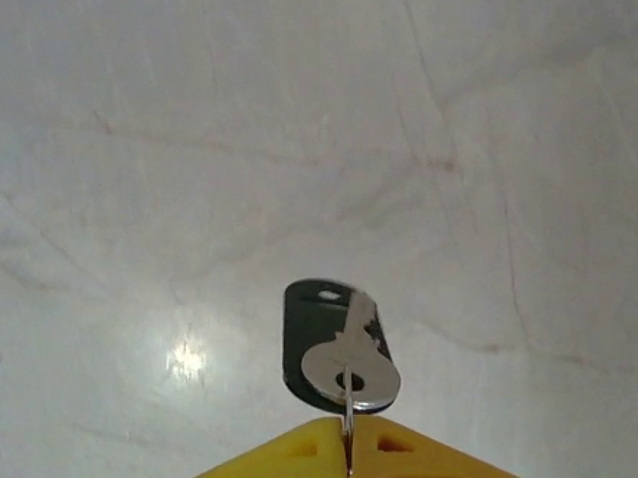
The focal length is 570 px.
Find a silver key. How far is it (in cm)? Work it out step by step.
Position in the image: (353, 350)
Opposite edges: (335, 338), (399, 387)
Span in pixels = √((399 - 335)² + (387 - 338)²) = 81 px
Real span ≈ 1.6 cm
Distance from the camera = focal length · real span / span in pixels = 570 · 1.6 / 81 = 11.3 cm
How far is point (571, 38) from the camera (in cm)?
14.1
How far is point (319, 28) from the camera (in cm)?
14.7
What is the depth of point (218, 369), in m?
0.174
